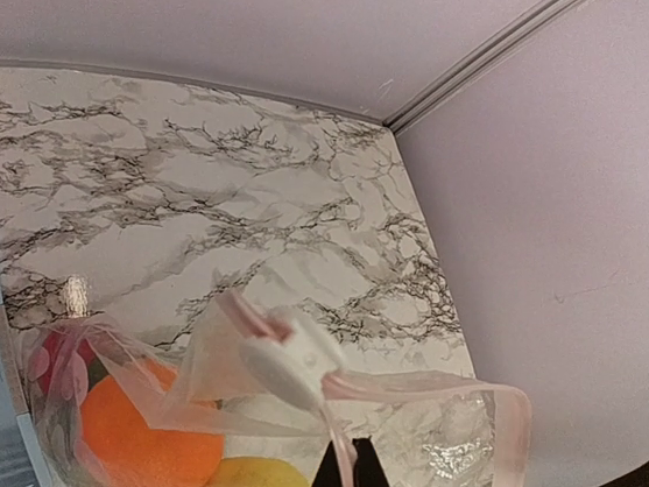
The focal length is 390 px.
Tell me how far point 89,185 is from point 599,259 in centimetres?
70.1

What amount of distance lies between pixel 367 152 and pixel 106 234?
1.565 ft

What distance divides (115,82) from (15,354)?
1.157ft

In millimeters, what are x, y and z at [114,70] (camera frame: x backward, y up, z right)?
(-445, 232, -284)

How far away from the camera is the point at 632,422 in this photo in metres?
0.445

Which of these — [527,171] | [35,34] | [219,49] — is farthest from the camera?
[527,171]

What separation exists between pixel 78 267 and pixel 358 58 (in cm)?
51.0

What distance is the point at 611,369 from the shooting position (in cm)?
48.2

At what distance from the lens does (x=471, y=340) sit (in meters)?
0.688

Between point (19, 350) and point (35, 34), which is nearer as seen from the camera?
point (19, 350)

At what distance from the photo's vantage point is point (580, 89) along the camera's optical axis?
513 millimetres

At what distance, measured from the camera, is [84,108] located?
40.1 centimetres

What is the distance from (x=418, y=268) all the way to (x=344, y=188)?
7.35 inches

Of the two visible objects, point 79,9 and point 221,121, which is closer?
point 79,9

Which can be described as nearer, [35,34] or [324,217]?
[35,34]

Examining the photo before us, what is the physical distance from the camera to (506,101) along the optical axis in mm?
622

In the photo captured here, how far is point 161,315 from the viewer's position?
0.375m

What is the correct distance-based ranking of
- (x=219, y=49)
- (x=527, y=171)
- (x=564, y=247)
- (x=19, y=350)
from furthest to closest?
(x=527, y=171)
(x=564, y=247)
(x=219, y=49)
(x=19, y=350)

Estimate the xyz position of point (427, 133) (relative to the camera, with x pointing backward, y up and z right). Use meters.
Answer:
(-0.760, 0.224, 0.206)

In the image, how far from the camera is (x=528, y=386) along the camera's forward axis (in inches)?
23.42

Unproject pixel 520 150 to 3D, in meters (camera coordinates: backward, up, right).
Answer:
(-0.609, 0.162, 0.336)

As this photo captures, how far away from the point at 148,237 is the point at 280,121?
292mm

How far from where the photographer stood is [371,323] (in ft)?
1.775
